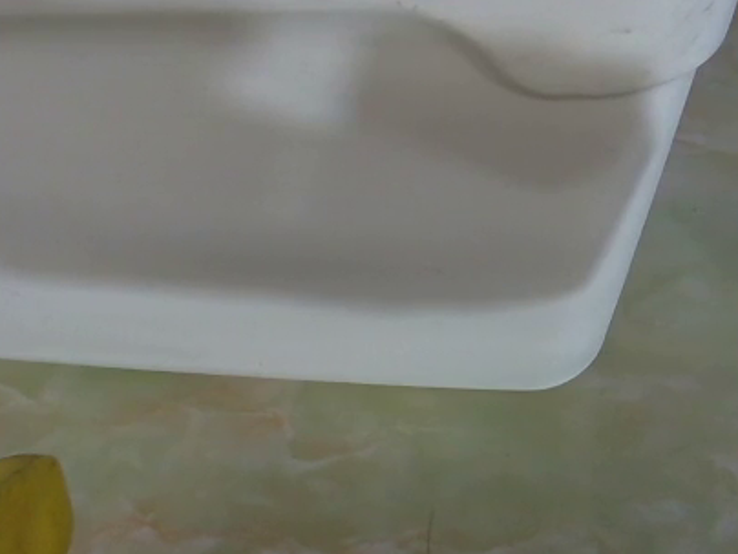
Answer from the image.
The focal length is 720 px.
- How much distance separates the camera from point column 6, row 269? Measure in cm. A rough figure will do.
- The camera is 17 cm from point column 6, row 269.
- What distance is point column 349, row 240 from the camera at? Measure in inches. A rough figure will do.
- Its depth is about 5 in.
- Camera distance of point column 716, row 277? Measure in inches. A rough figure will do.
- The camera is 8 in from point column 716, row 277.
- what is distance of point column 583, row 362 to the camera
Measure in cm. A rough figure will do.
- The camera is 17 cm from point column 583, row 362.
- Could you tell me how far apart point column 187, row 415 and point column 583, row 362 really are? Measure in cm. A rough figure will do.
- Somewhere around 10 cm.
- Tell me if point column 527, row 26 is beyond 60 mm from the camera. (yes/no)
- Yes
